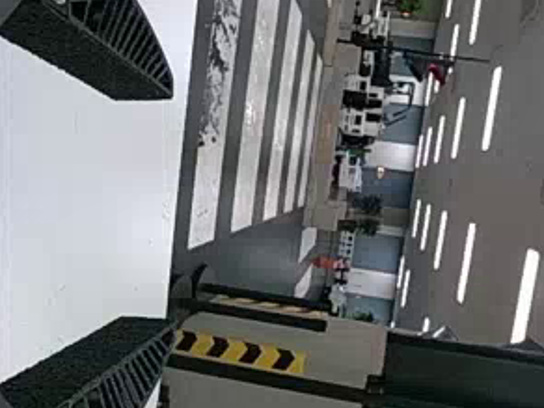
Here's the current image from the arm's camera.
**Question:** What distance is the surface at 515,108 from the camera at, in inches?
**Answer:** 188 in

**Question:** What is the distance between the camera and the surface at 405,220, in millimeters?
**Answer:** 13666 mm

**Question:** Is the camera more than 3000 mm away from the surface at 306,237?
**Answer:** yep

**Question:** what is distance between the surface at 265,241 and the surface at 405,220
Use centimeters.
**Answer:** 1046 cm

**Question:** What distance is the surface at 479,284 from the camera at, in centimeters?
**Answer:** 518 cm

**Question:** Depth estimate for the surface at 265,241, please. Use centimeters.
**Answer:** 433 cm

